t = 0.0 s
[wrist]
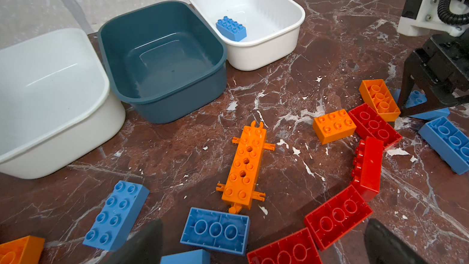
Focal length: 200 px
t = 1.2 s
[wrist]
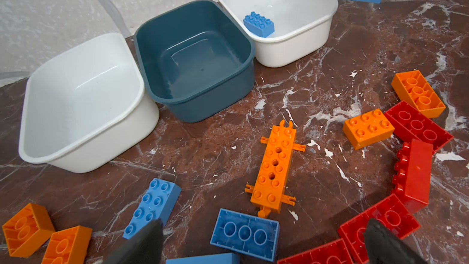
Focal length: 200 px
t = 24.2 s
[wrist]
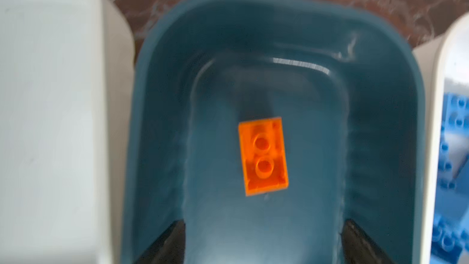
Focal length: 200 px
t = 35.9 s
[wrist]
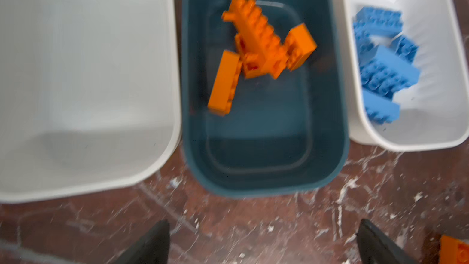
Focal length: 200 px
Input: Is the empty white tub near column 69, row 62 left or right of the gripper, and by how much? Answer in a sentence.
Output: Seen from the wrist camera, the empty white tub near column 69, row 62 is offset from the fingertips by 21.5 centimetres to the left.
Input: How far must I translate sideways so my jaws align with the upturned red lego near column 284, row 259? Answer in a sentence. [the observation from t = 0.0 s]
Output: The side offset from the fingertips to the upturned red lego near column 284, row 259 works out to 2.2 centimetres to the right.
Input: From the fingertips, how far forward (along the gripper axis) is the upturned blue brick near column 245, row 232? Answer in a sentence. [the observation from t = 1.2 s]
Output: Ignoring sideways offset, the upturned blue brick near column 245, row 232 is ahead of the fingertips along the tool axis by 7.4 centimetres.
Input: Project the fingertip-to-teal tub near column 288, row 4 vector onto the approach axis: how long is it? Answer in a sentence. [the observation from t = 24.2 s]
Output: Measured along the approach axis, the fingertips are short of the teal tub near column 288, row 4 by 6.1 centimetres.
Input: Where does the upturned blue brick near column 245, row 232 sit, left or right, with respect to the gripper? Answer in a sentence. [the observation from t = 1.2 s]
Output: To center on the upturned blue brick near column 245, row 232, the arm must translate left.
